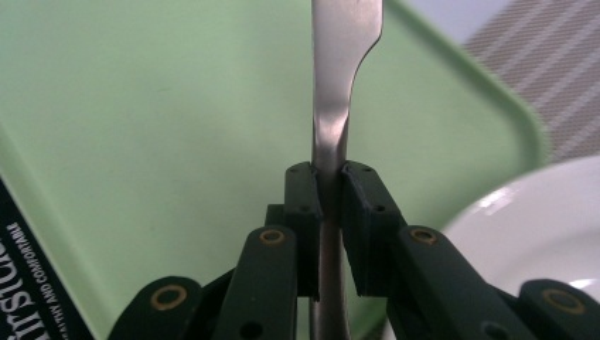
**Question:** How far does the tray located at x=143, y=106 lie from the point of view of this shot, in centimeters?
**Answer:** ~21.1 cm

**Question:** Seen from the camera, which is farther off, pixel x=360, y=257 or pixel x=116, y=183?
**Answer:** pixel x=116, y=183

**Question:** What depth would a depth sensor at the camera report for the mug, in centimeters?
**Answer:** not in the image

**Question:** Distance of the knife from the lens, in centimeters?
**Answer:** ~9.5 cm

